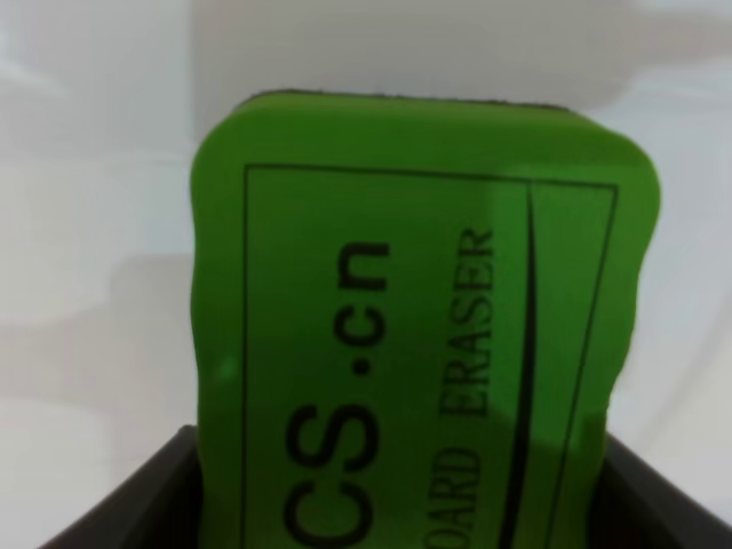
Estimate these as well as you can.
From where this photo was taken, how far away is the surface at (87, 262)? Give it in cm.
~20.1 cm.

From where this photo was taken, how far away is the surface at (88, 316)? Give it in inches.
~8.2 in.

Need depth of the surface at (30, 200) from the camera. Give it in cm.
~19.3 cm.

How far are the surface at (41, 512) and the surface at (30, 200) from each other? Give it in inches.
~4.5 in.

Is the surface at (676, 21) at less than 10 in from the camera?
Yep.

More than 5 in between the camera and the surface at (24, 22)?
Yep.

